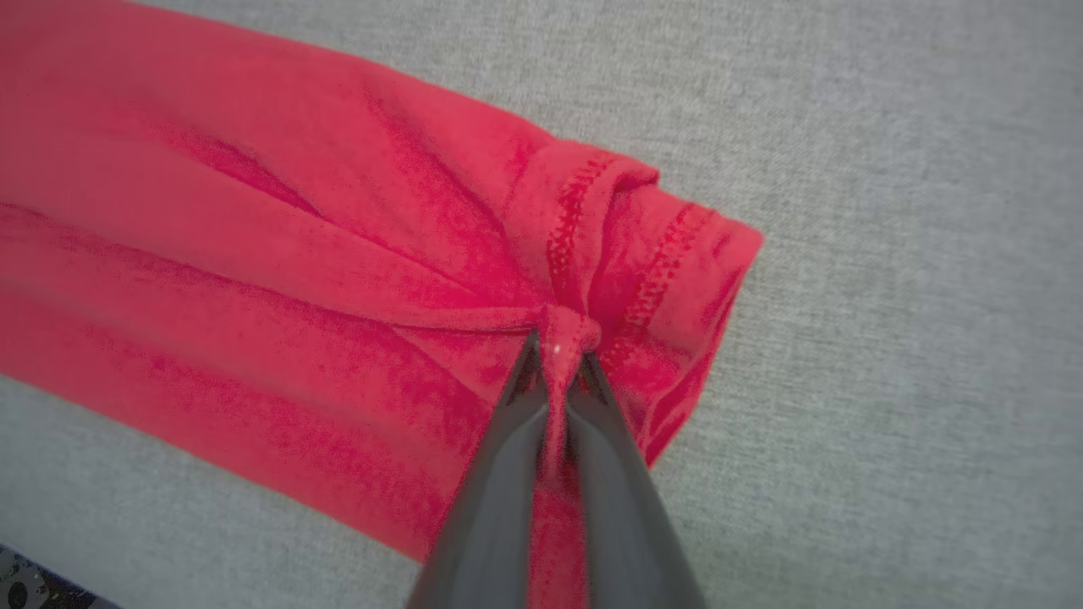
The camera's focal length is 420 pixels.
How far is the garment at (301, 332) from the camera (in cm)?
12.1
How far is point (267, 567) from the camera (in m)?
0.119
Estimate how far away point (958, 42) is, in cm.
10.8
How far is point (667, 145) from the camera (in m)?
0.111
